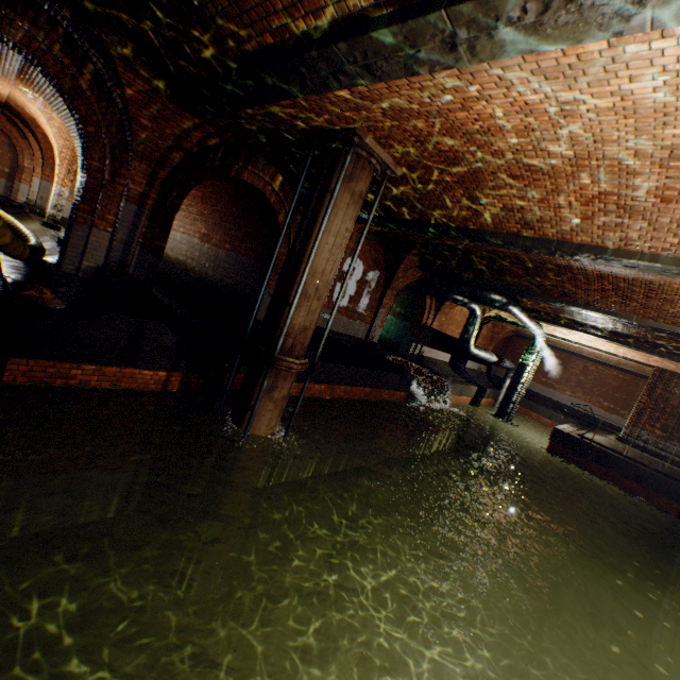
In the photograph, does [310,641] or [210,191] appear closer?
[310,641]

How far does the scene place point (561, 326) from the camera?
14.7 m

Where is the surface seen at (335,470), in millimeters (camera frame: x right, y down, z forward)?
(-184, 5015, 13102)

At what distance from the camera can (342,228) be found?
6.49 m

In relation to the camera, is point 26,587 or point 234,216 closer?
point 26,587

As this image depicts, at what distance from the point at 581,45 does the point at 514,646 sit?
42.9 ft

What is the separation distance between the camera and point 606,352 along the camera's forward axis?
1753 cm

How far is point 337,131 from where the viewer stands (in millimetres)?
5973

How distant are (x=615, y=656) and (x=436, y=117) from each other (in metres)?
14.8

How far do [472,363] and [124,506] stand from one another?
23.2 metres

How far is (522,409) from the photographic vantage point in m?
26.4

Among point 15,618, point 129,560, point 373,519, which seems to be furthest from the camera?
point 373,519

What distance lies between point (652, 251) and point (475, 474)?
61.3ft

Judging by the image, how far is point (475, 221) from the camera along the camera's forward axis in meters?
7.12

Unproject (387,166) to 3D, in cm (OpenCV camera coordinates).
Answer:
(91, -333, 652)

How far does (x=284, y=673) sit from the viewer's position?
681 cm

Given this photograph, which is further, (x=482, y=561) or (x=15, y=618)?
(x=482, y=561)

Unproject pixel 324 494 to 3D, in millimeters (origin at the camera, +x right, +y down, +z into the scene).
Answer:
(-546, 5481, 12055)

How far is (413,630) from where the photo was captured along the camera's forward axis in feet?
29.2

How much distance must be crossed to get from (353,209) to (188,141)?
13.2ft

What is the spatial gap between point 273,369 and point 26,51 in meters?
6.99

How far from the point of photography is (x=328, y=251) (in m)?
6.48

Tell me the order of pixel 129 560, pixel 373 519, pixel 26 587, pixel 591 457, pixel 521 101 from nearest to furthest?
1. pixel 521 101
2. pixel 26 587
3. pixel 129 560
4. pixel 373 519
5. pixel 591 457
